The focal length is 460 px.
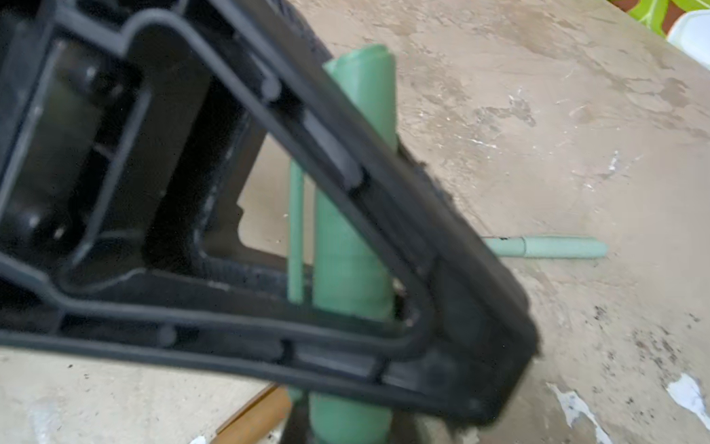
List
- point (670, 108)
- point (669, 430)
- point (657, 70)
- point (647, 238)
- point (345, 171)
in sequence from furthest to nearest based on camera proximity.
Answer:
point (657, 70) → point (670, 108) → point (647, 238) → point (669, 430) → point (345, 171)

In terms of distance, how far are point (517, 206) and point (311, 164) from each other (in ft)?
1.01

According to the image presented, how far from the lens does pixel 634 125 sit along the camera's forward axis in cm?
41.4

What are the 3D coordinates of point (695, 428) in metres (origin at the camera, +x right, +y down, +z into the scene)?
(0.187, 0.104, 0.276)

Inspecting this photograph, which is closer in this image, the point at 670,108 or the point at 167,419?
the point at 167,419

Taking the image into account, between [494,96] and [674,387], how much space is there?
23.7 centimetres

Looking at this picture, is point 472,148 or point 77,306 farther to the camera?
point 472,148

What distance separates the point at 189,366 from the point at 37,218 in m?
0.03

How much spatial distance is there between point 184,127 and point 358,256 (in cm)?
3.4

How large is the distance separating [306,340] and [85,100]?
0.146 feet

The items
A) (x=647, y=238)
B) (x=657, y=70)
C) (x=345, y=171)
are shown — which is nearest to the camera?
(x=345, y=171)

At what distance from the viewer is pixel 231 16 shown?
56 millimetres

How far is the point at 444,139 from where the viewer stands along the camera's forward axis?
36.8 centimetres

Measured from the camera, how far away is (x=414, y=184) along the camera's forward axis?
63 mm

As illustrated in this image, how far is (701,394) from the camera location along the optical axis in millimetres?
287

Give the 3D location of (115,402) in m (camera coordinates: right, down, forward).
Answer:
(-0.120, 0.082, 0.236)

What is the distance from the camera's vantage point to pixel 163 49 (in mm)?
61

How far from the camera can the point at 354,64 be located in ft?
0.23

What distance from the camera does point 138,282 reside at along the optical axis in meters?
0.07

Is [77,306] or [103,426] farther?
[103,426]

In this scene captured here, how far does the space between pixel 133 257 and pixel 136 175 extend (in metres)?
0.01

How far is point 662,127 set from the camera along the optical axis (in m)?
0.42

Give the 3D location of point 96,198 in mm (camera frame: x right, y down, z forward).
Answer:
(-40, -4, 70)
